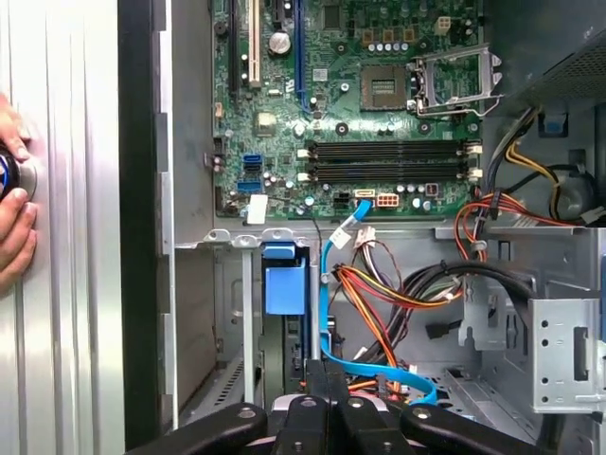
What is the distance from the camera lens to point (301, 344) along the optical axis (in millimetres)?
216

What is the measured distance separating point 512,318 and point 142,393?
27.3cm

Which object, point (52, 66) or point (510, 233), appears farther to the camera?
point (52, 66)

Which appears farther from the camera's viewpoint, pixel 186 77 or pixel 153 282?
pixel 186 77

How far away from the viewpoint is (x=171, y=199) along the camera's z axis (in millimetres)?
203

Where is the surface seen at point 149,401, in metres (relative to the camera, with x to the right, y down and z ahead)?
(-0.082, 0.090, 0.198)

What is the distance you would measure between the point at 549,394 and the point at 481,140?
215 mm

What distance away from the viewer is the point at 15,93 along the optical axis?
379mm

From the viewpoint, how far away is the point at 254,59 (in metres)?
0.339

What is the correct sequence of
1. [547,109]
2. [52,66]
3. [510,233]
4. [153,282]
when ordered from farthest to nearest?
[52,66], [547,109], [510,233], [153,282]

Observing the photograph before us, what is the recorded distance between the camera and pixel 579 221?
13.08 inches

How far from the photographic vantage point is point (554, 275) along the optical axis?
9.21 inches

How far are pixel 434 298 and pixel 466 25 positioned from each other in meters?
0.246

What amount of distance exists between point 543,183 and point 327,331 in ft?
0.814

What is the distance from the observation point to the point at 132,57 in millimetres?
196

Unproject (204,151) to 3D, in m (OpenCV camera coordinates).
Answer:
(-0.088, -0.072, 0.333)

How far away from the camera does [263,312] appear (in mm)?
214

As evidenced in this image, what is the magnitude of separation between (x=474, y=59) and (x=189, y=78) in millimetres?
253

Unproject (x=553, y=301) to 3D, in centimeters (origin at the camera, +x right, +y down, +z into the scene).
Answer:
(13.3, 3.7, 19.7)

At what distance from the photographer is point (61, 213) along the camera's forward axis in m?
0.379

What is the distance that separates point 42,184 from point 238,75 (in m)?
0.231

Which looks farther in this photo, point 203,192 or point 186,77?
point 203,192

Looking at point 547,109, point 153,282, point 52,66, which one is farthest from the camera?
point 52,66
